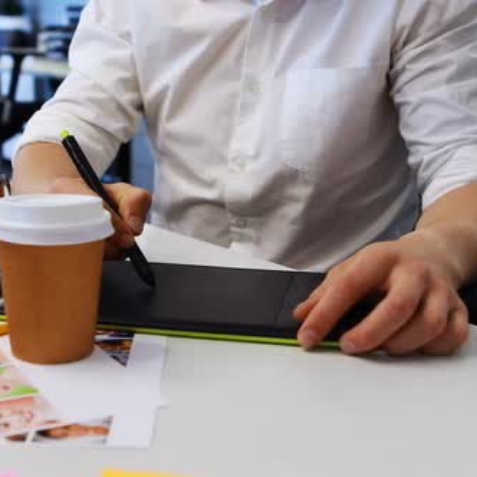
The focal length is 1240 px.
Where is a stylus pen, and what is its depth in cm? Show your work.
Position in the image: (107, 198)
Endpoints: (63, 130), (154, 285)
Span in the image = sqrt((154 - 63)^2 + (285 - 130)^2) = 180 px
Real span: about 13.2 cm
Depth = focal length * real span / span in the image = 1240 * 13.2 / 180 = 90.9 cm
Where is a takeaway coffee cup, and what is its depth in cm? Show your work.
Position in the image: (51, 272)
Endpoints: (48, 196), (53, 362)
Span in the image = sqrt((53 - 48)^2 + (362 - 196)^2) = 166 px
Real span: about 9.9 cm
Depth = focal length * real span / span in the image = 1240 * 9.9 / 166 = 74.0 cm
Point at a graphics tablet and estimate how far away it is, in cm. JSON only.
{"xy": [210, 302], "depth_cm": 85.0}
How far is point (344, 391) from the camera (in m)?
0.738
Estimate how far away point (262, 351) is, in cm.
79.1
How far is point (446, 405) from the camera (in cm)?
72.5
